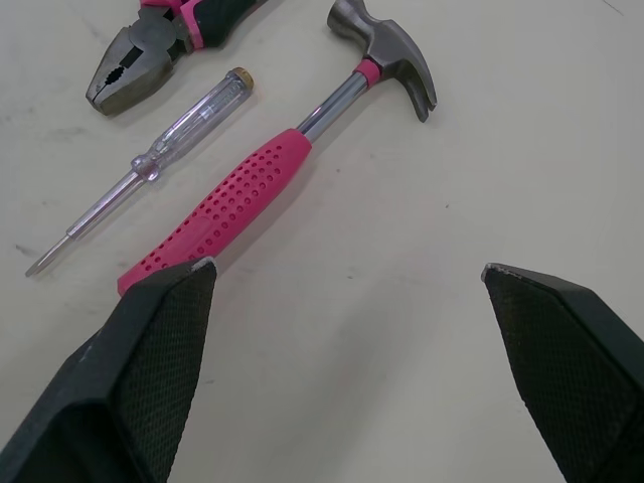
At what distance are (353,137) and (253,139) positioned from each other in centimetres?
5.1

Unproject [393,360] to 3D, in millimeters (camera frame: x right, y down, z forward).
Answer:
(32, 52, 175)

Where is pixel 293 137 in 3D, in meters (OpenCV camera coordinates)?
(-0.013, -0.048, 0.181)

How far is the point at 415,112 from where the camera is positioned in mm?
211

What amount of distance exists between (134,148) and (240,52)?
0.074 meters

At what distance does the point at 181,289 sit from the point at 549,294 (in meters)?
0.071

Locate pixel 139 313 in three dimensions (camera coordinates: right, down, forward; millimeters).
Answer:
(-31, 12, 66)

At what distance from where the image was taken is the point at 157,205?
0.180m

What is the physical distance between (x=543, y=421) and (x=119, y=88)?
198 millimetres

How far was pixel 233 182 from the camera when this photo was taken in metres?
0.171

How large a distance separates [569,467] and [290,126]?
171 mm

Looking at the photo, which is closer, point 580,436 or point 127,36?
point 580,436

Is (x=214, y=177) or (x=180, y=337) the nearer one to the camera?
(x=180, y=337)

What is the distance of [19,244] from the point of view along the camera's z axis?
0.552 ft

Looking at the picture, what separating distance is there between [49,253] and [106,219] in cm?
2.7

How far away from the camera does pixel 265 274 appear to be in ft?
0.596

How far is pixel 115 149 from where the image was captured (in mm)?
184

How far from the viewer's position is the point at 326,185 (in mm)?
196

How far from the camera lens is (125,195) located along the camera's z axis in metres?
0.177

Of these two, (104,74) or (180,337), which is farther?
(104,74)

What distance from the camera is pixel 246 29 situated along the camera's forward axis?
0.207m
